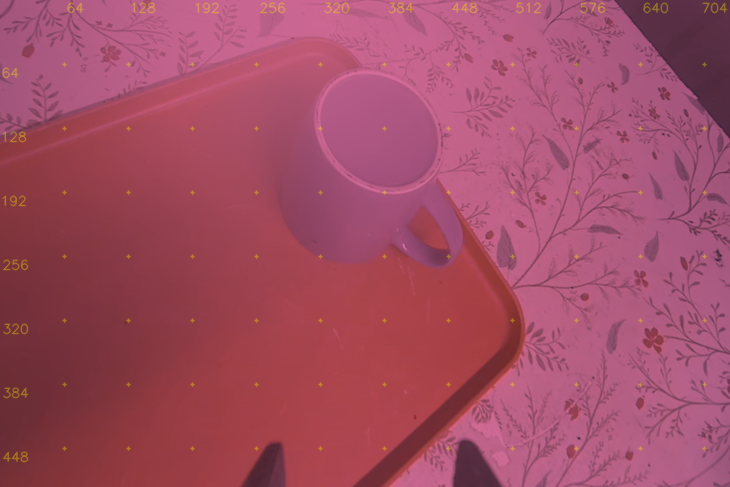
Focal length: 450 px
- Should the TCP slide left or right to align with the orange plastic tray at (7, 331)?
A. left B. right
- A
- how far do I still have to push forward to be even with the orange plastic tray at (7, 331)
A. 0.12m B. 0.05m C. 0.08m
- A
